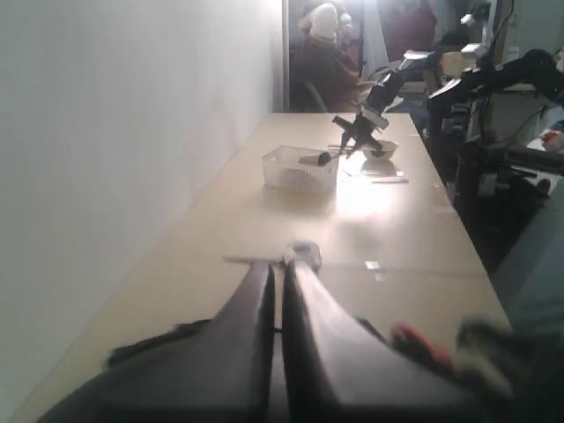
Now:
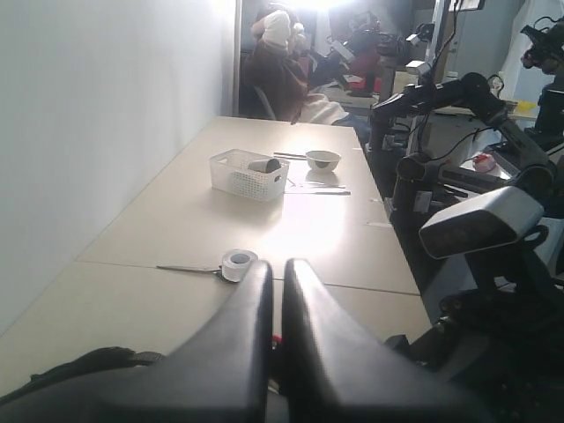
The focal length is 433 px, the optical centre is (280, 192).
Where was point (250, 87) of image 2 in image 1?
[300, 82]
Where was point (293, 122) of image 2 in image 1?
[344, 113]
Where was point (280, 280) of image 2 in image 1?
[342, 268]
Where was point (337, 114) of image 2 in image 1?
hidden
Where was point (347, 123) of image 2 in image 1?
[402, 109]
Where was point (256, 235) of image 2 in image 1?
[314, 226]
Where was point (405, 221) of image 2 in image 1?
[470, 205]
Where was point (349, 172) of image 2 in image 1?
[407, 159]
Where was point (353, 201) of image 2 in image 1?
[413, 188]
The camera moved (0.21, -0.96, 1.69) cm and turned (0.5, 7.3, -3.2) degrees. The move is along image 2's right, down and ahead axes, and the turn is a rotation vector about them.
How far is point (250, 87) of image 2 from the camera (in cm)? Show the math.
Match in image 1: (300, 82)
Lens distortion: small
With the camera's turn undone = (300, 82) rotated by (-0.5, -7.3, 3.2) degrees = (251, 86)
Disparity in x = 251 - 250 = 1 px, too small to triangulate
Depth by eye ≈ 210.2 cm
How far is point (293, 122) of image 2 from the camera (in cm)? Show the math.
Match in image 1: (344, 113)
Lens distortion: small
With the camera's turn undone = (344, 113) rotated by (-0.5, -7.3, 3.2) degrees = (292, 120)
Disparity in y = 120 - 122 = -2 px, too small to triangulate
Depth by eye ≈ 181.7 cm
